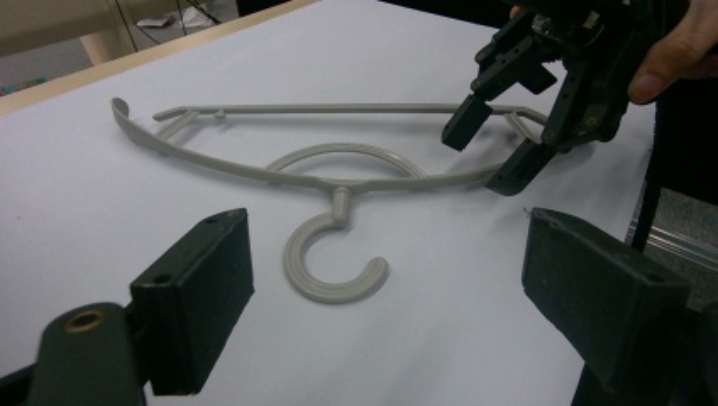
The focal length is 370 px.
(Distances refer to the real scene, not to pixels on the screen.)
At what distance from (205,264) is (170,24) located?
2611 millimetres

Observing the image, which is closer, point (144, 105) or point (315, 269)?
point (315, 269)

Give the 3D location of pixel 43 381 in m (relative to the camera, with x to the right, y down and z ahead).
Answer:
(-0.043, 0.024, 0.049)

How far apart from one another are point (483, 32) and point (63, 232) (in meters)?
0.532

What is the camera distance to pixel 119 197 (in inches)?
10.64

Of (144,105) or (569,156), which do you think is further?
(144,105)

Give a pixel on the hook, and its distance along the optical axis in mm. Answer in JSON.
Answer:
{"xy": [334, 268], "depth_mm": 228}

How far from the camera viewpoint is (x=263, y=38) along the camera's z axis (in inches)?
19.37

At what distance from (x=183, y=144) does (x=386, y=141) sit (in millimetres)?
178

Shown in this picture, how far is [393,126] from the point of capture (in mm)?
346

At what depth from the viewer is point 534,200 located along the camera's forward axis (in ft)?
0.911

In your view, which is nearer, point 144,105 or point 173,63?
point 144,105

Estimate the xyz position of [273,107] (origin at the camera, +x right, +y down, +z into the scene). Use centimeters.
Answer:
(-8.2, -9.1, 34.9)

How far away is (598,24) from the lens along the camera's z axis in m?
0.198

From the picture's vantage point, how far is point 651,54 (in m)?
0.191

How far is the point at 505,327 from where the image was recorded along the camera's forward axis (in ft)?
0.666

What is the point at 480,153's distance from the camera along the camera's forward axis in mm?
320

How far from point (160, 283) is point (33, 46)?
1809 millimetres
